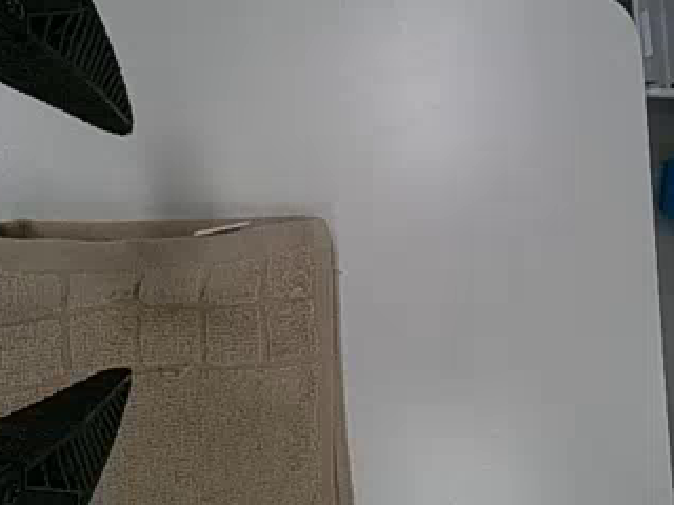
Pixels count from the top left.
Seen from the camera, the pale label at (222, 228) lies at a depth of 22.9cm.
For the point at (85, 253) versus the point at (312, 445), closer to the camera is the point at (85, 253).
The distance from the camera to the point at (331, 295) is 25.1cm.
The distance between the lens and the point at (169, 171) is 22.1cm.
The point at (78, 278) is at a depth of 20.4cm.
